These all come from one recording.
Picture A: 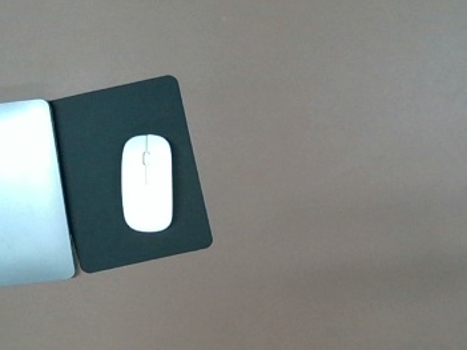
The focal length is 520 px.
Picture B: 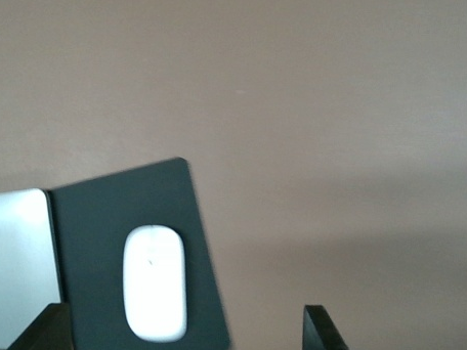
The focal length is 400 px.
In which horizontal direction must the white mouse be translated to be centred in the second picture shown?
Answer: right
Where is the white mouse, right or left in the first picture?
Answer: left
